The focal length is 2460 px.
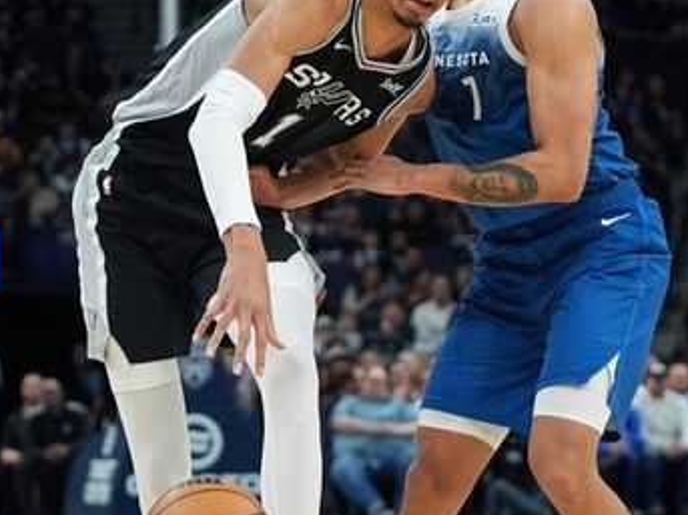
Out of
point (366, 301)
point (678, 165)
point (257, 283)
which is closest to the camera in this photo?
point (257, 283)

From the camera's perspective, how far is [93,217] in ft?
20.0

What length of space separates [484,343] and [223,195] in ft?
3.09

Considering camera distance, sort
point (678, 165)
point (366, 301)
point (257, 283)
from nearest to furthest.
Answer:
point (257, 283) → point (366, 301) → point (678, 165)

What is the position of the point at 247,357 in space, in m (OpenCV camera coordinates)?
(-0.20, 0.21, 5.25)

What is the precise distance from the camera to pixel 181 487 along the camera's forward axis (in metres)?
5.61

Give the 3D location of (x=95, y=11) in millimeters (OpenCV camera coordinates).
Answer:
(-2770, -2750, 27546)

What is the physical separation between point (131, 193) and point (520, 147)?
957mm

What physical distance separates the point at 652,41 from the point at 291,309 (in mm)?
22326

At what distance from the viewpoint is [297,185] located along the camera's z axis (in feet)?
19.1

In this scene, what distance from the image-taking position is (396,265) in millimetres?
21327

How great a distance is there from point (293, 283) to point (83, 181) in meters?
0.77

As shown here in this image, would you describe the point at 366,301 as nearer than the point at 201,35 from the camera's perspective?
No

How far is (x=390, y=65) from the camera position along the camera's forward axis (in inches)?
224

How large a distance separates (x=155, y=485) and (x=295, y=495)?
58 cm

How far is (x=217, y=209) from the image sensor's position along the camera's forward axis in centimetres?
534

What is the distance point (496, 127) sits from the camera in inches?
234

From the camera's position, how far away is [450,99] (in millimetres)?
5980

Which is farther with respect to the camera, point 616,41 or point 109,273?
point 616,41

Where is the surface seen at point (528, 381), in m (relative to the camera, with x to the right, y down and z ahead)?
(0.45, 0.30, 5.95)

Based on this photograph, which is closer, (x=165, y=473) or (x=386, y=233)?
(x=165, y=473)

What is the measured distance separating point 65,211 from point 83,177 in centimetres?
1559

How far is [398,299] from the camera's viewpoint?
20028mm
